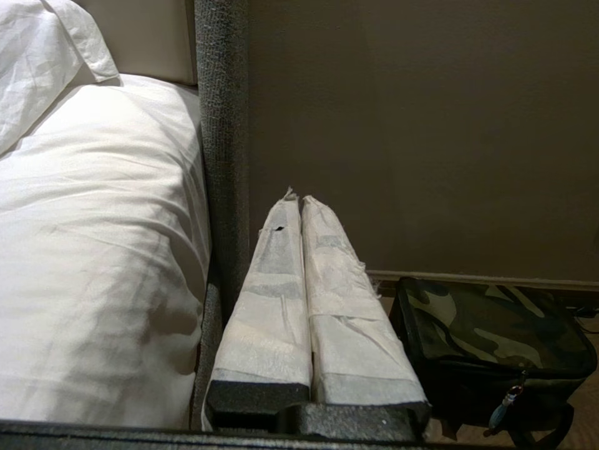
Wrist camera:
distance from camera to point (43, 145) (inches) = 14.9
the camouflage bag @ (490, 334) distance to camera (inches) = 30.5
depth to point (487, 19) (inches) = 26.9
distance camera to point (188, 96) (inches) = 20.8
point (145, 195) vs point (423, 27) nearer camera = point (145, 195)
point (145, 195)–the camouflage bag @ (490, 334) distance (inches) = 26.8
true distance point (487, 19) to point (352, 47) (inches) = 8.5
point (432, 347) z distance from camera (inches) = 29.1
